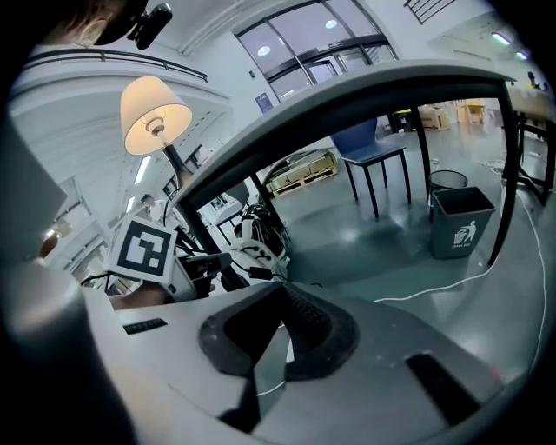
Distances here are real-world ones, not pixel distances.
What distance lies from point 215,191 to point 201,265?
18.4cm

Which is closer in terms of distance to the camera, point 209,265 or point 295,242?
point 209,265

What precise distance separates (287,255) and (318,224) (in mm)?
414

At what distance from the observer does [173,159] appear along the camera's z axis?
0.279m

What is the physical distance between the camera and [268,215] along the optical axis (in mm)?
996

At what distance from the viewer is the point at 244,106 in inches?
101.67

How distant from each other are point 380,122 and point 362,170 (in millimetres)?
2365

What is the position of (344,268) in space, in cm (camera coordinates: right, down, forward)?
(36.3, 28.8, 68.4)

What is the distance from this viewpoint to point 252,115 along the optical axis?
8.738 ft

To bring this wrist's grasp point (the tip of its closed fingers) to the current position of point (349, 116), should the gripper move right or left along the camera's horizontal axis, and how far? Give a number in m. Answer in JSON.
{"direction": "right", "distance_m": 0.110}

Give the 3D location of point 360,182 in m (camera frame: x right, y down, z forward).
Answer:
(0.904, -0.411, 1.348)

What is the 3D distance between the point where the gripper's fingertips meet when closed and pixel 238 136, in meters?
0.183

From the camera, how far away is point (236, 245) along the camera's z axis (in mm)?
675

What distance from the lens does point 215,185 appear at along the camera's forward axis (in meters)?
0.278

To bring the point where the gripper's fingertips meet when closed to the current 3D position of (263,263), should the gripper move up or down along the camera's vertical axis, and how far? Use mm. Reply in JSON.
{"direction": "down", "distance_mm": 181}

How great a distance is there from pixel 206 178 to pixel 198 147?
4.744 meters

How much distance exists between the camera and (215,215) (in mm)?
4406

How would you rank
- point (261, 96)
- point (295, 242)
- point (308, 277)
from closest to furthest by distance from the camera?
point (308, 277) → point (295, 242) → point (261, 96)

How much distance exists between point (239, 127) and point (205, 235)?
11.587 ft

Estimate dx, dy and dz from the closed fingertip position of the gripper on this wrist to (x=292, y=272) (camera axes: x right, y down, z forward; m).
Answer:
(0.082, 0.308, 0.738)

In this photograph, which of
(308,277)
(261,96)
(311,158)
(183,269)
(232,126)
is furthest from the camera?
(232,126)

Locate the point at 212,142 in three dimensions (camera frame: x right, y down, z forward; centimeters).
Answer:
(-194.2, -214.5, 316.6)

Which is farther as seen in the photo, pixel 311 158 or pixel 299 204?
pixel 311 158

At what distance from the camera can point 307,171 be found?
2.094 m

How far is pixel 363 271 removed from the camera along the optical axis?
609mm

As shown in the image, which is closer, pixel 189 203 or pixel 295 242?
pixel 189 203

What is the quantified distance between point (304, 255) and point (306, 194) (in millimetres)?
1121
